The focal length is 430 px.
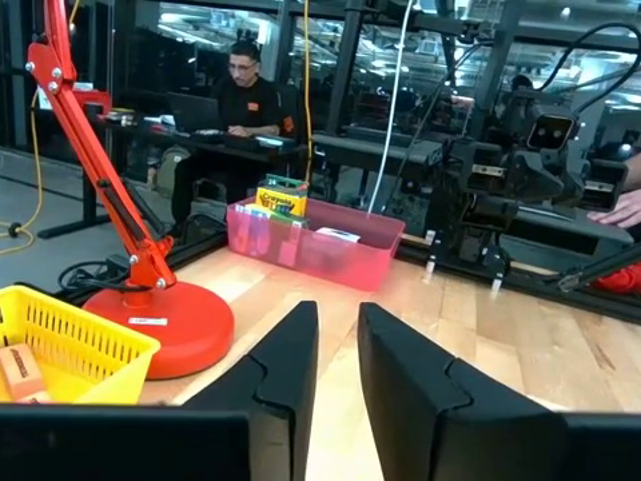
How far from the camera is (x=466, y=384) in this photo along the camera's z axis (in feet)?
0.217

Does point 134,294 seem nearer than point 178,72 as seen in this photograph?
Yes

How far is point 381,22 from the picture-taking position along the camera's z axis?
1.182 metres

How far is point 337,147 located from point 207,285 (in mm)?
715

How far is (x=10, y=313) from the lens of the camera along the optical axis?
0.344 m

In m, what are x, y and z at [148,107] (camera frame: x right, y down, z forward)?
(-1.190, -0.920, 2.927)

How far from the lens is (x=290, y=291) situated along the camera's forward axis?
1.865 feet

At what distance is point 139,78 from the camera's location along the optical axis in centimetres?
333.0

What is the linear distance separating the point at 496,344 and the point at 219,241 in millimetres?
415

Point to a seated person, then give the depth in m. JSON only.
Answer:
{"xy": [245, 94], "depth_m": 2.383}

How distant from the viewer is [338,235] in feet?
2.425

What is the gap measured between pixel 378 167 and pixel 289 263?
57.1 cm

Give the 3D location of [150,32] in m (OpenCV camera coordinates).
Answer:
(-1.321, -1.609, 3.272)

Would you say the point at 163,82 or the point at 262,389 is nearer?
the point at 262,389

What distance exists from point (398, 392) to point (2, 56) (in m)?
5.457

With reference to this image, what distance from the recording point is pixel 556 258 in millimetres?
999

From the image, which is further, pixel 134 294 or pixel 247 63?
pixel 247 63

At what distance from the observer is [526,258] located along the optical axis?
3.130ft
